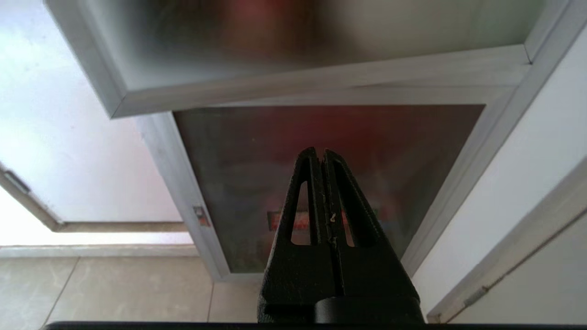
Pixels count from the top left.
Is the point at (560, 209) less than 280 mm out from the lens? no
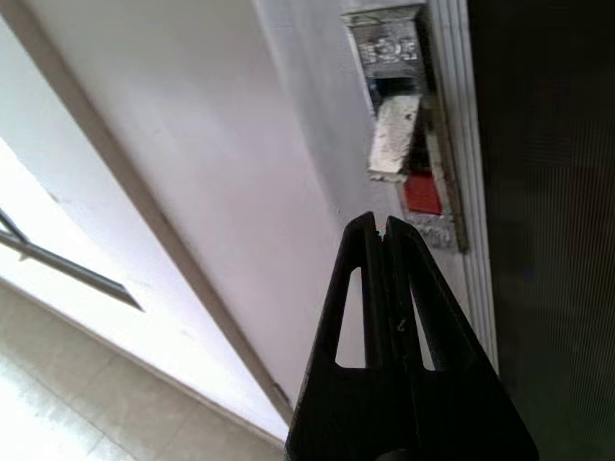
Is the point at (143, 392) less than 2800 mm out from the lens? yes
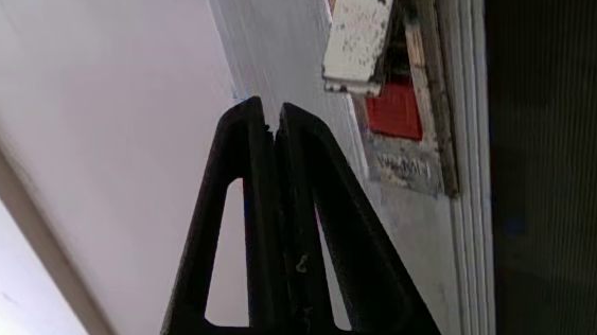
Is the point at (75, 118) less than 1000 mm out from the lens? yes
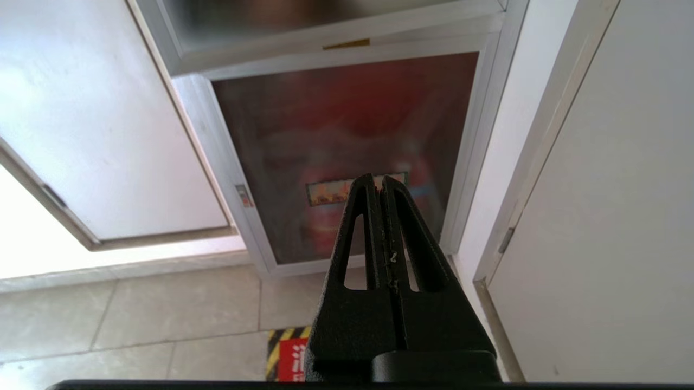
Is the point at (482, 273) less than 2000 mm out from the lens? yes
